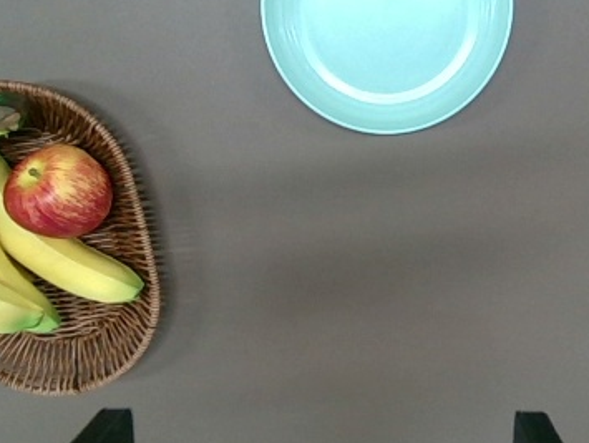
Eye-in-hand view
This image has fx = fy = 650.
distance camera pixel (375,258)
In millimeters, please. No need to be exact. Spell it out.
Five hundred seventy-three millimetres.
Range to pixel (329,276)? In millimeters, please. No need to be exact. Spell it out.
Five hundred eighty-three millimetres.
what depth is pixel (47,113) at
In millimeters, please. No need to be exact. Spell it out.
Five hundred forty-two millimetres.
